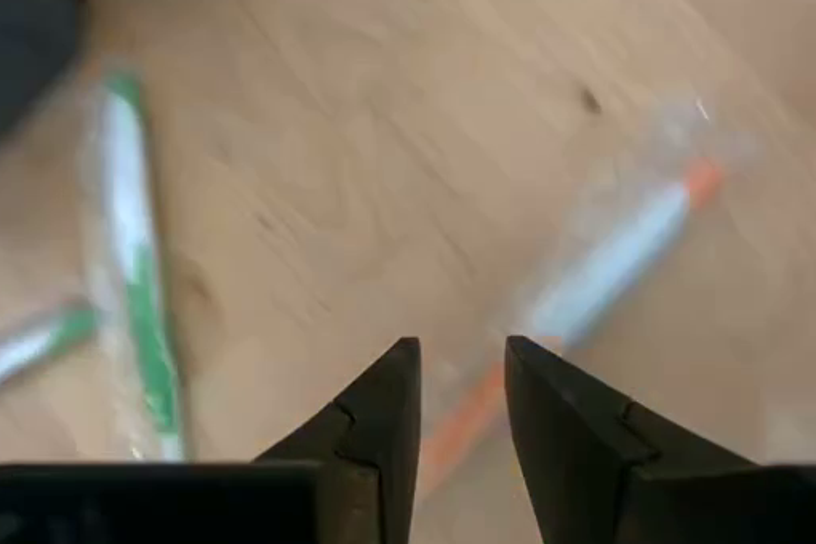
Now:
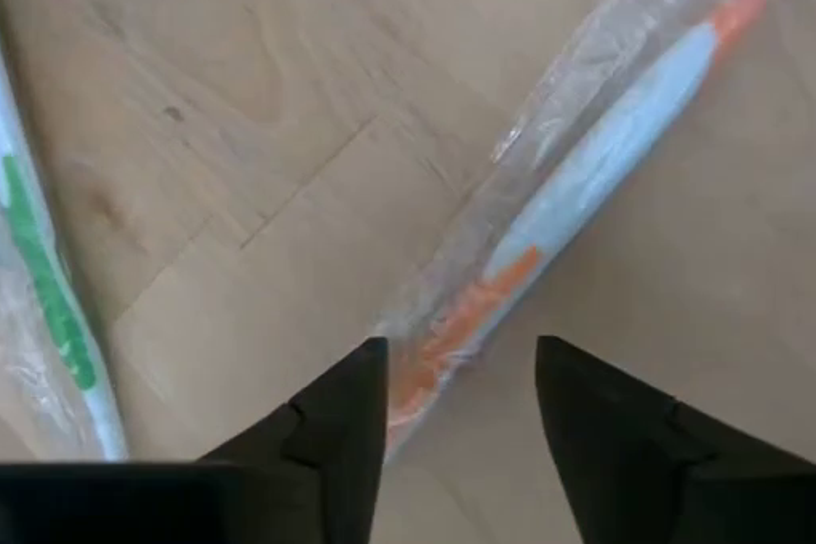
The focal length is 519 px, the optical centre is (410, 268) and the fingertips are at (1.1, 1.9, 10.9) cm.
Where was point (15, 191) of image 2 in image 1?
[139, 272]
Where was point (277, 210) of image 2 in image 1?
[334, 301]
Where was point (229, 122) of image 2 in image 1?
[303, 232]
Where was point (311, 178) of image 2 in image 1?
[362, 278]
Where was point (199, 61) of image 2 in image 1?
[286, 186]
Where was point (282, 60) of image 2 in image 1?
[349, 190]
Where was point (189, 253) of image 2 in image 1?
[261, 330]
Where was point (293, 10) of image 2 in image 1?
[361, 155]
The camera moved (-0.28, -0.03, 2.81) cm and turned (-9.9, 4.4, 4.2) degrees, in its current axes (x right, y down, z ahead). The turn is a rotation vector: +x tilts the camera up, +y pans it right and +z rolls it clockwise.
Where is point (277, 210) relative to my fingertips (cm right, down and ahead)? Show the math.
Same point in image 1: (334, 301)
Lens distortion: small
Corrected for the turn = (334, 301) rotated by (9.9, -4.4, -4.2) degrees = (292, 218)
Parallax in x = 292 - 277 = 15 px
Pixels from centre = 292 - 410 = -118 px
Depth = (focal length · move right - pixels from centre · move ahead) / parallax = (519 · (-0.28) - (-118) · 2.81) / 15 = (-145.32 - (-331.58)) / 15 = 186.26 / 15 = 12.4 cm
Right of the camera = (x - centre x) · depth / focal length = (277 - 410) · 12.4 / 519 = -3.2 cm
Down from the camera = (y - centre y) · depth / focal length = (210 - 268) · 12.4 / 519 = -1.4 cm
From the fingertips = (right, down, depth) - fingertips = (-3.2, -1.4, 12.4) - (1.1, 1.9, 10.9) = (-4.3, -3.3, 1.5) cm
Would the fingertips close on that exact spot? no
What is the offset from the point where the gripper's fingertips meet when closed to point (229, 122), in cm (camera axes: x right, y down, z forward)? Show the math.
Same point in image 1: (303, 232)
Lens distortion: small
Corrected for the turn = (303, 232) rotated by (9.9, -4.4, -4.2) degrees = (251, 148)
Parallax in y = 148 - 122 = 26 px
Pixels from centre = 148 - 268 = -120 px
Depth = (focal length · move down - pixels from centre · move ahead) / parallax = (519 · (-0.03) - (-120) · 2.81) / 26 = (-15.57 - (-337.2)) / 26 = 321.63 / 26 = 12.4 cm
Right of the camera = (x - centre x) · depth / focal length = (229 - 410) · 12.4 / 519 = -4.3 cm
Down from the camera = (y - centre y) · depth / focal length = (122 - 268) · 12.4 / 519 = -3.5 cm
From the fingertips = (right, down, depth) - fingertips = (-4.3, -3.5, 12.4) - (1.1, 1.9, 10.9) = (-5.4, -5.4, 1.5) cm
Would the fingertips close on that exact spot? no
